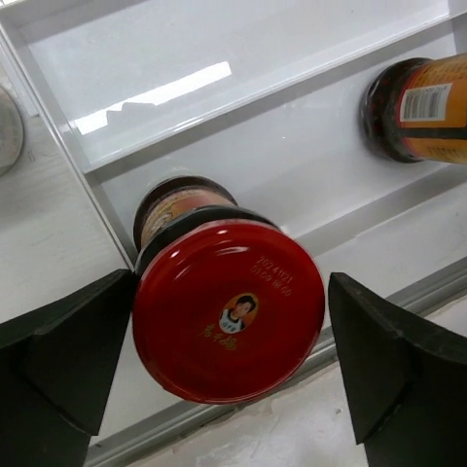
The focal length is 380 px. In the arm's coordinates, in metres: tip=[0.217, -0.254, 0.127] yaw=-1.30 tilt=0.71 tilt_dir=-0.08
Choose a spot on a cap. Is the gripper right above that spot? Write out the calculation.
Cap: pixel (229, 305)
Where the gripper would land: (228, 280)
Gap right in the picture ~ -0.006 m
Gap up in the picture ~ 0.001 m
Picture right, in the arm's axes = (cos(yaw), sin(yaw)) = (cos(-1.30), sin(-1.30)) = (0.267, -0.964)
Picture up, in the arm's axes = (-sin(yaw), cos(yaw)) = (0.964, 0.267)
Move = gap right * picture right + gap up * picture up = -0.006 * (0.267, -0.964) + 0.001 * (0.964, 0.267) = (-0.001, 0.006) m
Goal = tip + move = (0.217, -0.254) + (-0.001, 0.006) = (0.216, -0.248) m
Distance to move = sqrt((-0.001)**2 + 0.006**2) = 0.006 m
Lined up (within 0.02 m)? 0.006 < 0.02, so yes
